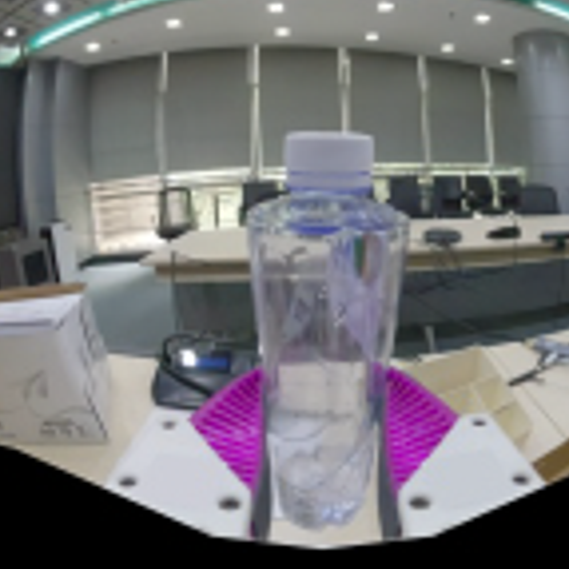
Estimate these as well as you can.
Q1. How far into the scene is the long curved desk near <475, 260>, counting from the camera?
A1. 156.4 centimetres

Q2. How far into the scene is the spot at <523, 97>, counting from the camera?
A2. 319.5 centimetres

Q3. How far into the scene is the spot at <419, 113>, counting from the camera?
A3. 478.1 centimetres

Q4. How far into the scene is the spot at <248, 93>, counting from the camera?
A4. 446.6 centimetres

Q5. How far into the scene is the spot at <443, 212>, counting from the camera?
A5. 487.6 centimetres

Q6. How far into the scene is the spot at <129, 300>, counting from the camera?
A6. 315.6 centimetres

